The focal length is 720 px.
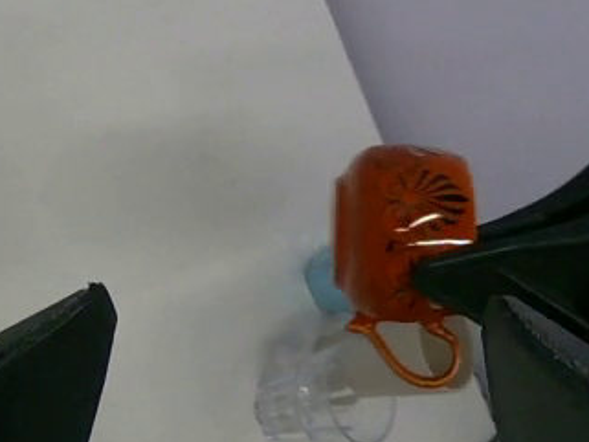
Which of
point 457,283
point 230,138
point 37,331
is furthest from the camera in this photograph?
point 230,138

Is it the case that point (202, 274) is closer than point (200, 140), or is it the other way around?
point (202, 274)

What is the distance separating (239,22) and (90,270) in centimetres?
33.4

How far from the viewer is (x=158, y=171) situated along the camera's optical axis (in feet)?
1.968

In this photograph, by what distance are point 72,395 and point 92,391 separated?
13 mm

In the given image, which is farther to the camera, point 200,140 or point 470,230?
point 200,140

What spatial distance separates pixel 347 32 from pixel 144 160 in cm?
43.2

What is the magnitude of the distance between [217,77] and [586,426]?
630mm

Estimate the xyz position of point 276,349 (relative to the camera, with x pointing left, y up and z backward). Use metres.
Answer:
(0.016, -0.113, -0.633)

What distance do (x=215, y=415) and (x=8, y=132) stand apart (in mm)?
261

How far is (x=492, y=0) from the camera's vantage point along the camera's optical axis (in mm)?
803

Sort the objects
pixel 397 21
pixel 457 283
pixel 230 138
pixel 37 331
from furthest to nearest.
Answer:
pixel 397 21 → pixel 230 138 → pixel 457 283 → pixel 37 331

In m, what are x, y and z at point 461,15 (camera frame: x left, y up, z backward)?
(-0.195, 0.240, -0.830)

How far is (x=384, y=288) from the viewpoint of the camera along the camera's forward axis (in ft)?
0.995

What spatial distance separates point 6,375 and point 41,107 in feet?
1.540

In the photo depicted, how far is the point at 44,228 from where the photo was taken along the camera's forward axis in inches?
20.02

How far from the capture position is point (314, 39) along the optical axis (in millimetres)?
830

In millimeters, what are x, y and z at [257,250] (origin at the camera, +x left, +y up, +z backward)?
(33, -27, -656)

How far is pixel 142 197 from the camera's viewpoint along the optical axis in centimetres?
57.9

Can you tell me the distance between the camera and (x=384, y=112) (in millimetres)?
919

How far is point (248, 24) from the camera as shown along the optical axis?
749 millimetres

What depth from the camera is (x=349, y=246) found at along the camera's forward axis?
0.312 metres

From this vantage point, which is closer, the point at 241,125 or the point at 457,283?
the point at 457,283
